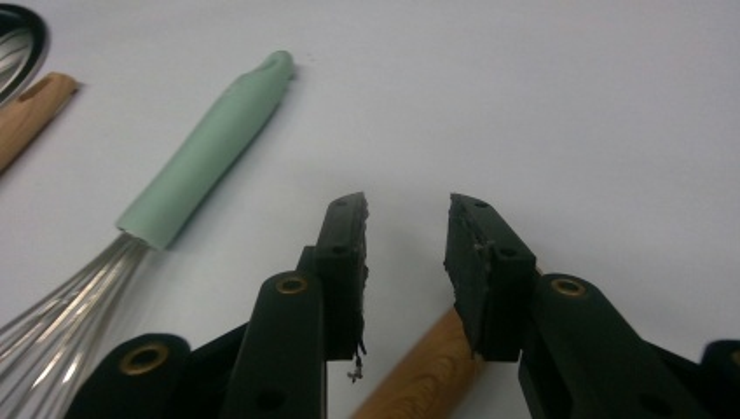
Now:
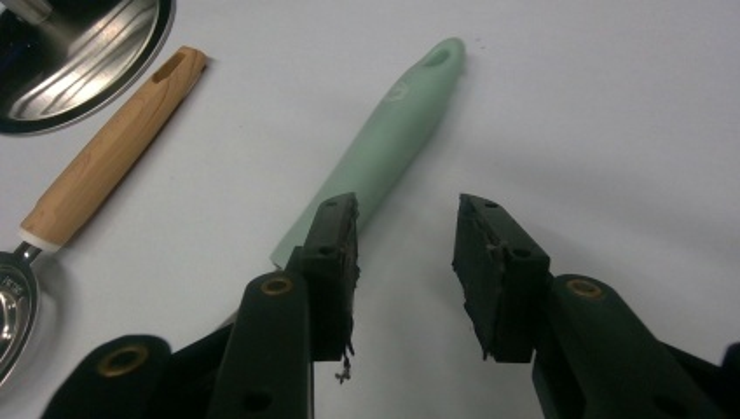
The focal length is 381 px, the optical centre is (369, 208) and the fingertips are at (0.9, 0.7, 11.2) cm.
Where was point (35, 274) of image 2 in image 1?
out of view
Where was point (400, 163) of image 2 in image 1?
[238, 145]
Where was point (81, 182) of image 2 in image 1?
out of view
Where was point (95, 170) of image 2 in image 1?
out of view
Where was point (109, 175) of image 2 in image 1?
out of view
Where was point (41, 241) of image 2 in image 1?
out of view
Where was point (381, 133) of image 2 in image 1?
[218, 121]
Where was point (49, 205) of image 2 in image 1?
out of view
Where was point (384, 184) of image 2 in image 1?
[218, 170]
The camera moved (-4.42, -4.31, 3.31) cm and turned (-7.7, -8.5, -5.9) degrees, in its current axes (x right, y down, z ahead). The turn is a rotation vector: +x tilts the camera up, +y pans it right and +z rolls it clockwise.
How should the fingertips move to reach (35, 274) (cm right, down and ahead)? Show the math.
In image 1: out of view, so can't triangulate
Depth ≈ 16.8 cm
Right of the camera ≈ -14.9 cm
Down from the camera ≈ 3.0 cm
Offset = (right, down, depth) - fingertips = (-14.9, 3.0, 16.8) - (0.9, 0.7, 11.2) = (-15.8, 2.3, 5.6) cm
If I closed now, would that point be between the fingertips? no
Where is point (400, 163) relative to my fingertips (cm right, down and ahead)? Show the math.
In image 1: (238, 145)
Lens distortion: small
Without the rotation = (238, 145) rotated by (7.7, 8.5, 5.9) degrees = (305, 84)
Parallax in x = 305 - 400 = -95 px
Pixels from centre = 305 - 369 = -64 px
Depth = (focal length × move right - pixels from centre × move ahead) / parallax = (381 × (-4.42) - (-64) × 3.31) / (-95) = (-1684.02 - (-211.84)) / (-95) = -1472.18 / (-95) = 15.5 cm
Right of the camera = (x - centre x) × depth / focal length = (400 - 369) × 15.5 / 381 = 1.3 cm
Down from the camera = (y - centre y) × depth / focal length = (163 - 208) × 15.5 / 381 = -1.8 cm
Offset = (right, down, depth) - fingertips = (1.3, -1.8, 15.5) - (0.9, 0.7, 11.2) = (0.4, -2.5, 4.3) cm
If I closed now, would that point be between the fingertips? no
